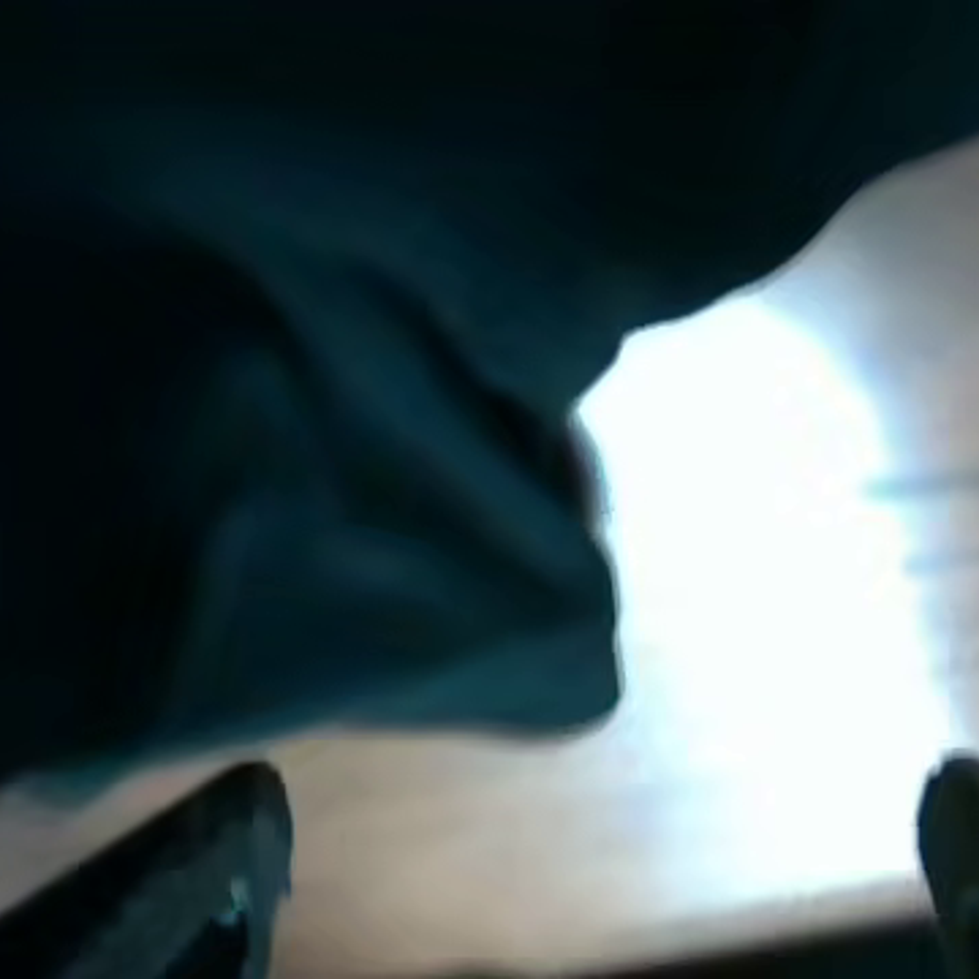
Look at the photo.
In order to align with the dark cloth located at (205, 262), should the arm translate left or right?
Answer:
left
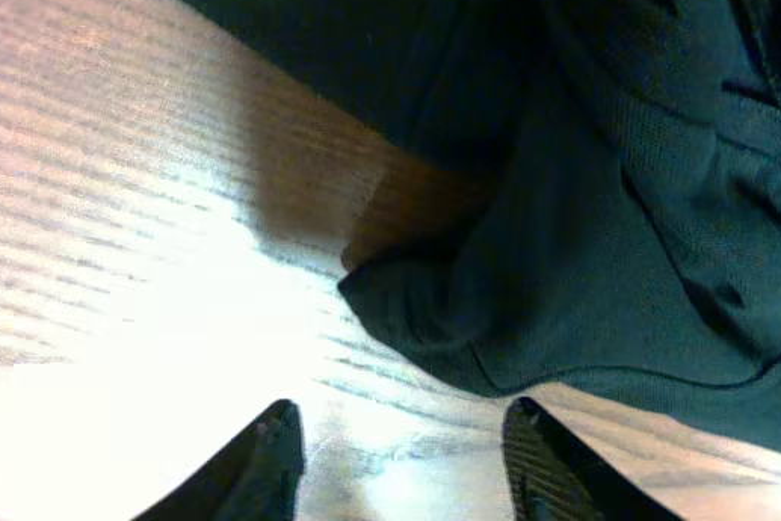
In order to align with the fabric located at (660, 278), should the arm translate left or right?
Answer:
right
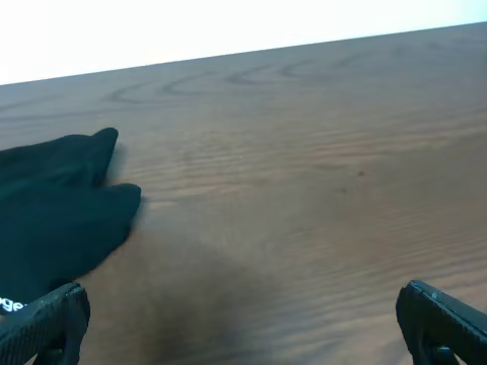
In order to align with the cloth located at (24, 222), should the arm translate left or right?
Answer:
left
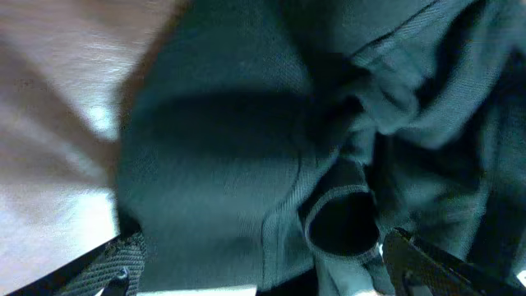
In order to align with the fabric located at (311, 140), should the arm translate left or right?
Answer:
right
